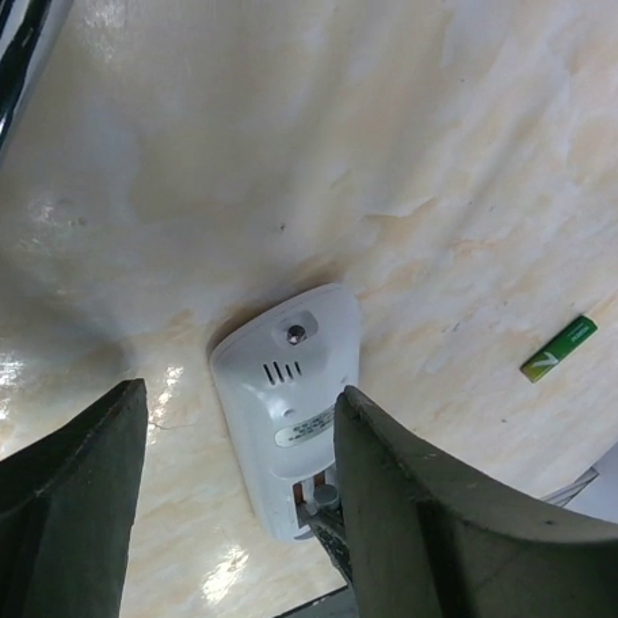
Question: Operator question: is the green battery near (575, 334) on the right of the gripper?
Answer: yes

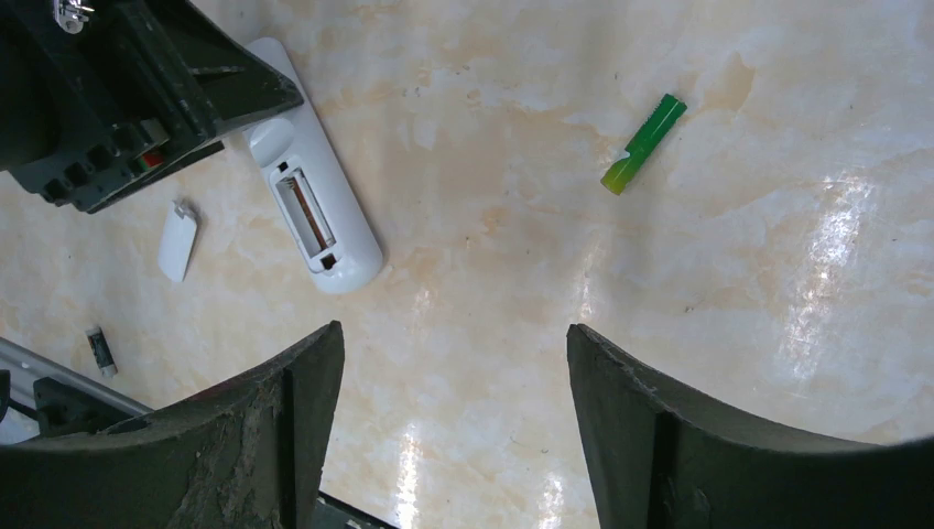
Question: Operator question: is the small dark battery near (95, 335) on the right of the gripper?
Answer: no

